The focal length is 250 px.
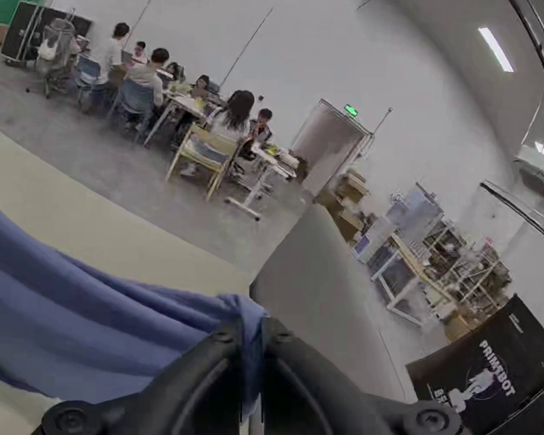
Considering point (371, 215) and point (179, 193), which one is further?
point (371, 215)

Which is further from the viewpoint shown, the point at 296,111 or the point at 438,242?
the point at 438,242

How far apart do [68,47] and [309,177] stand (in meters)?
5.935

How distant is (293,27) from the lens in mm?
4326

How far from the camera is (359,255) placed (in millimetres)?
4425

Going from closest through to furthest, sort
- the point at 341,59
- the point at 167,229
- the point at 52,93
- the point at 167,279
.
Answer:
1. the point at 167,279
2. the point at 167,229
3. the point at 52,93
4. the point at 341,59

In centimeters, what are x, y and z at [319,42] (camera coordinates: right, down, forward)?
(113.0, -382.1, 452.5)

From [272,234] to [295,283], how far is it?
223.7 cm

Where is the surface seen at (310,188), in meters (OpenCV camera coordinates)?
(1.041, -0.766, 6.565)

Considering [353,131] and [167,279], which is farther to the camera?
[353,131]

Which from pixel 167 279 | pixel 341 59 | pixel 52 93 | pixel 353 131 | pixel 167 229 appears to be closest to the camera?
pixel 167 279

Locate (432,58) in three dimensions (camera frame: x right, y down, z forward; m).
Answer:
(4.226, -4.045, 4.691)

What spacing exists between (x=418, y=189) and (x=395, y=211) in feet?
10.514

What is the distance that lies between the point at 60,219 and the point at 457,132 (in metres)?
8.331

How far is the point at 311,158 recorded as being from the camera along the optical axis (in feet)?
20.284

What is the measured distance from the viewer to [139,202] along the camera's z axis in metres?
1.953

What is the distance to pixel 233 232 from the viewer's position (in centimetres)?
255.8

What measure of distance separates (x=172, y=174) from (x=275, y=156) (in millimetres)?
1257

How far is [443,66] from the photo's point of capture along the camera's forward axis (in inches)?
188.08

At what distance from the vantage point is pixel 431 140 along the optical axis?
576.4cm

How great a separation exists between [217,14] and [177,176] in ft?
13.268

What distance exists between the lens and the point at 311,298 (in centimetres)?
71.6

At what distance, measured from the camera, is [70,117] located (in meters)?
2.261
